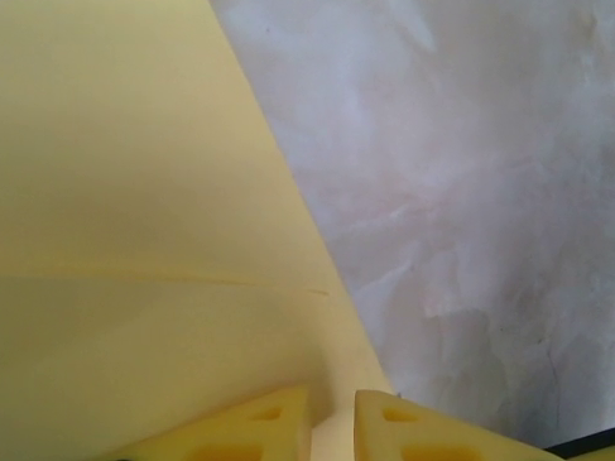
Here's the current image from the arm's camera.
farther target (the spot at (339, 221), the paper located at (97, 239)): the spot at (339, 221)
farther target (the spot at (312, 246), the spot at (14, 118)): the spot at (312, 246)
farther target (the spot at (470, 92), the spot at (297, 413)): the spot at (470, 92)
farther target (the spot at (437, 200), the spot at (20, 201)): the spot at (437, 200)
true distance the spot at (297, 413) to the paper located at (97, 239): 40 mm
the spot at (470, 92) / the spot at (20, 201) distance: 101 mm
